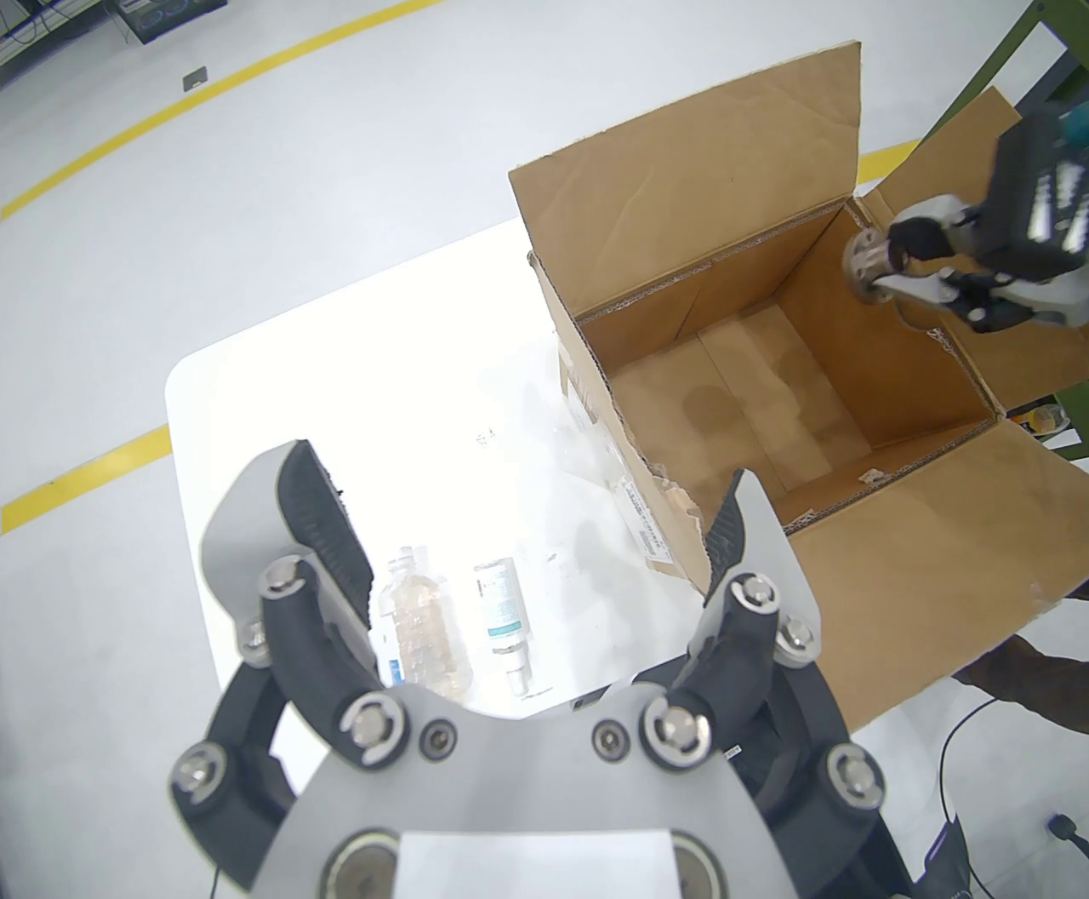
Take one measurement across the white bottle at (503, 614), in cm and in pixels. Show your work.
Real size: about 14.6 cm
Edge pixels: (492, 561), (522, 696)
Apparent size = sqrt((522 - 492)^2 + (696 - 561)^2) = 138 px
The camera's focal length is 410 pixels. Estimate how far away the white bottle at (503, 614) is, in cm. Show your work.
Depth = focal length * real size / apparent size = 410 * 14.6 / 138 = 43.4 cm
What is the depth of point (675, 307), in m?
0.41
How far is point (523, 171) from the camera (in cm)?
28.4
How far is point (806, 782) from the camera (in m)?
0.07
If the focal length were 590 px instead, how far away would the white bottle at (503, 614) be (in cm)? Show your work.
Depth = focal length * real size / apparent size = 590 * 14.6 / 138 = 62.4 cm
